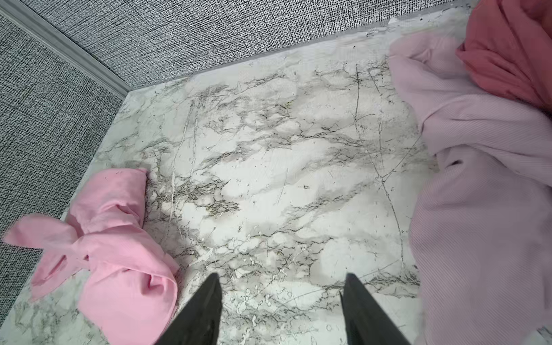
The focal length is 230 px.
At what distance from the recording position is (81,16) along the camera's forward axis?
20.74 inches

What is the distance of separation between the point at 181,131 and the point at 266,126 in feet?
0.732

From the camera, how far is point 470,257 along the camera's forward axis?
0.182 metres

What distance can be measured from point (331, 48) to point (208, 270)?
405mm

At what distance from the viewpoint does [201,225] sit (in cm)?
38.5

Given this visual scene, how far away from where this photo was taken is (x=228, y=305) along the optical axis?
312 mm

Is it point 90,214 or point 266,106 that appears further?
point 90,214

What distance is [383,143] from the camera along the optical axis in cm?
29.6

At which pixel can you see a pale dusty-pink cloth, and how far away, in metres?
(494, 208), 0.185 metres

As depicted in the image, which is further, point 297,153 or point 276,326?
point 297,153

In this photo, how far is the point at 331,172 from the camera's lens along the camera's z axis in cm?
31.5

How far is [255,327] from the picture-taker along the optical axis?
286 millimetres

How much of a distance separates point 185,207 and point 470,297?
39.7 cm

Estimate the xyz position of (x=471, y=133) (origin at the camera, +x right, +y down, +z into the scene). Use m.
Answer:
(0.171, -0.032, 0.190)

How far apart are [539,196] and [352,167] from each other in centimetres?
16.8

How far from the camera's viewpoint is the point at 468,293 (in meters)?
0.177

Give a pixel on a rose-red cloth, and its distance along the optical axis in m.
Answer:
(547, 50), 0.173 m

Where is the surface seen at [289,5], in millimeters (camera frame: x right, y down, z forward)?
(25, -295, 411)

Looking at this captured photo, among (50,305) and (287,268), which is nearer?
(287,268)
